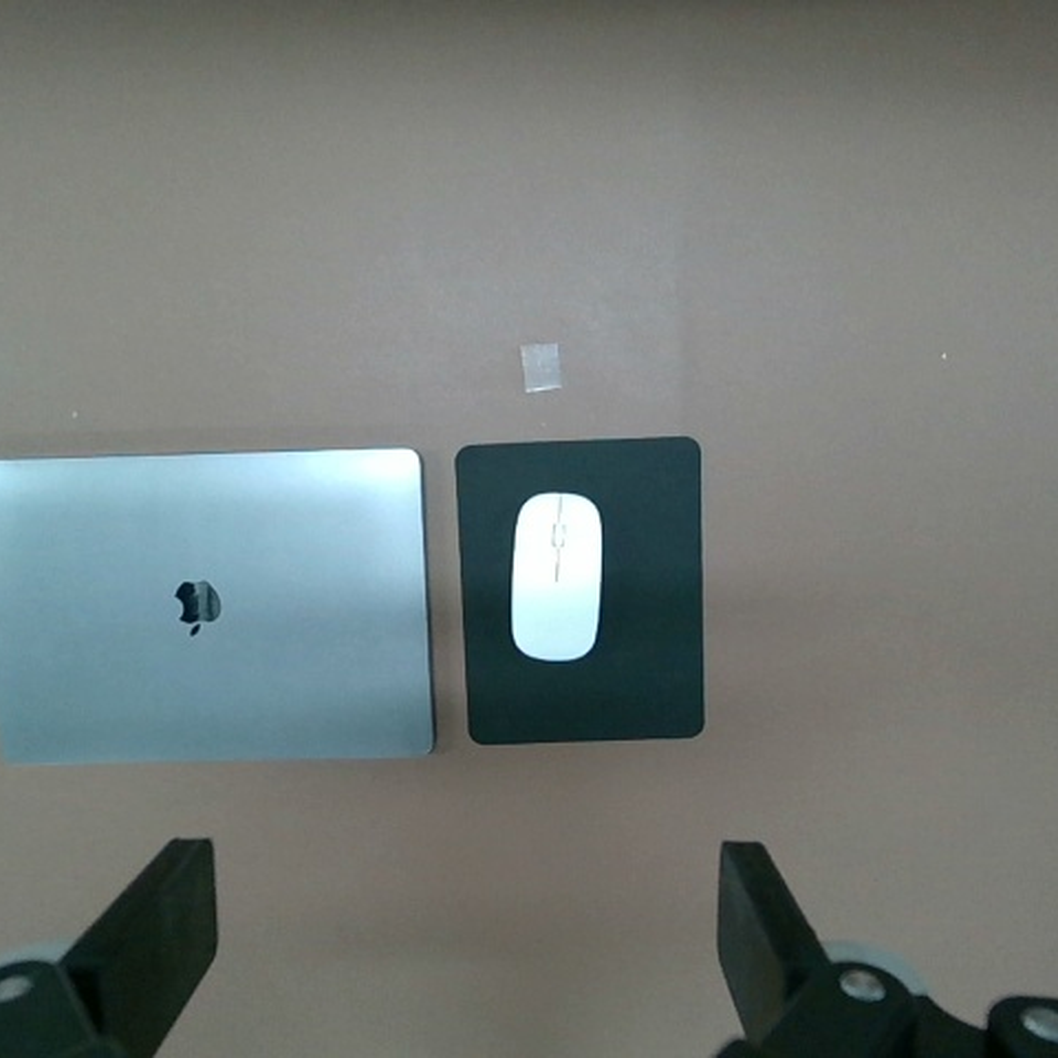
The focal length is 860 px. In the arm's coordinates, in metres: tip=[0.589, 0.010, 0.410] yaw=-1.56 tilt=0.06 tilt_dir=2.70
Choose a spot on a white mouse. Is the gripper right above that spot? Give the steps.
White mouse: at (556, 563)
Going straight down, the gripper lands at: (524, 541)
Offset right in the image: about 0.022 m
Offset up in the image: about -0.015 m
Image right, in the arm's axes = (cos(yaw), sin(yaw)) = (cos(-1.56), sin(-1.56)) = (0.011, -1.000)
Image up, in the arm's axes = (-sin(yaw), cos(yaw)) = (1.000, 0.011)
Move = offset right * image right + offset up * image up = 0.022 * (0.011, -1.000) + (-0.015) * (1.000, 0.011) = (-0.015, -0.022) m
New position = tip + move = (0.589, 0.010) + (-0.015, -0.022) = (0.574, -0.012) m
Distance to move = sqrt((-0.015)^2 + (-0.022)^2) = 0.027 m
Lined up (within 0.02 m)? 0.027 >= 0.02, so no
